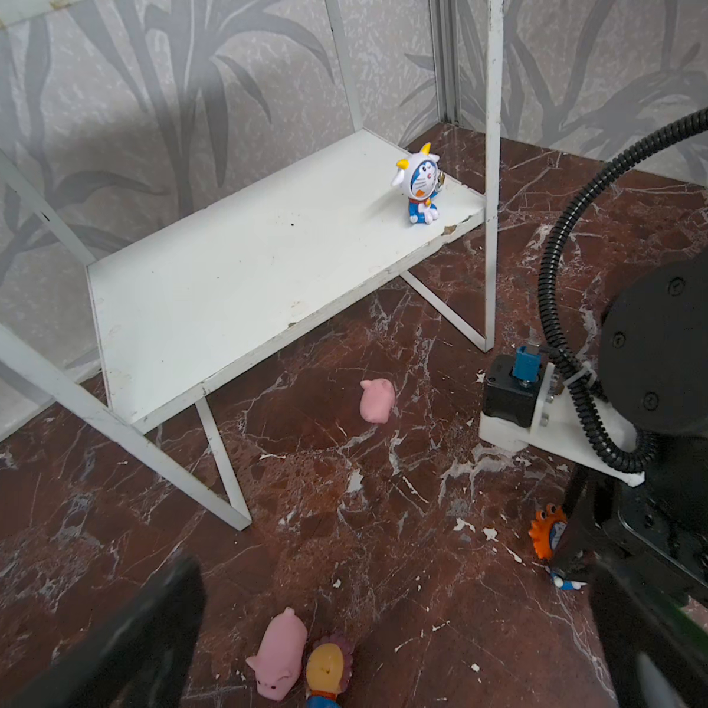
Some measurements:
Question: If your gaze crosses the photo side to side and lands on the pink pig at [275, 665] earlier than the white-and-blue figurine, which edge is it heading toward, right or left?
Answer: right

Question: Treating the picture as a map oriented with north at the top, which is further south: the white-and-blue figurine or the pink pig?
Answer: the pink pig

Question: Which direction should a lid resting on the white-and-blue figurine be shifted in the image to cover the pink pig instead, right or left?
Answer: left

